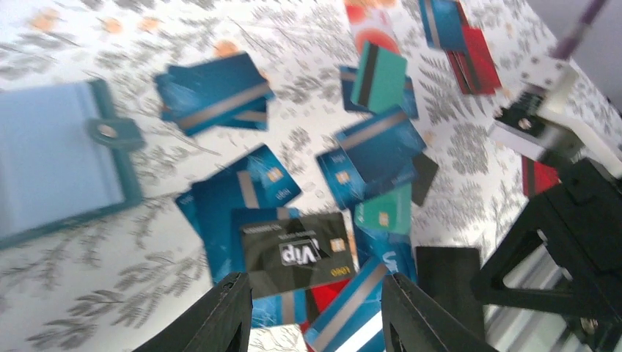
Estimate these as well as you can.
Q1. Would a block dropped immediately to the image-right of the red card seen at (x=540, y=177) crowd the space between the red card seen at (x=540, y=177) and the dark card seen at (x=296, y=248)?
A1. No

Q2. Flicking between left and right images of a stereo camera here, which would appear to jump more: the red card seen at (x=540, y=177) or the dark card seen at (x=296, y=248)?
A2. The dark card

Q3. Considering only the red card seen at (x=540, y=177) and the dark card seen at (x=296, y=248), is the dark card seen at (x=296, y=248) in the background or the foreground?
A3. The foreground

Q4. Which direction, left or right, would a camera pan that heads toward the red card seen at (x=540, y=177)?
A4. Right

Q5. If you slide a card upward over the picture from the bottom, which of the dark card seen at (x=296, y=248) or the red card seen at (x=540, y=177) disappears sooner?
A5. The dark card

